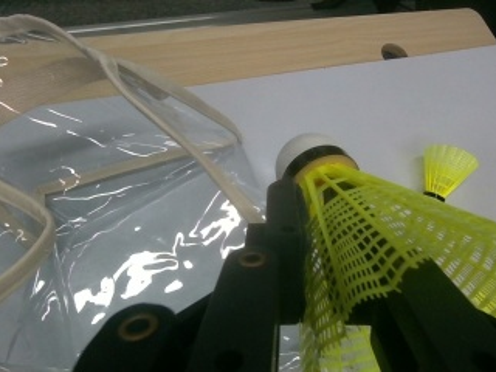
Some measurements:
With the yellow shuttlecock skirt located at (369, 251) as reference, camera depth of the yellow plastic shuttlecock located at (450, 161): farther.
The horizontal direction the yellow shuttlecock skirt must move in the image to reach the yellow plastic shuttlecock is right.
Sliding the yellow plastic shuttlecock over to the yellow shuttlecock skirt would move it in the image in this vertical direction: down.
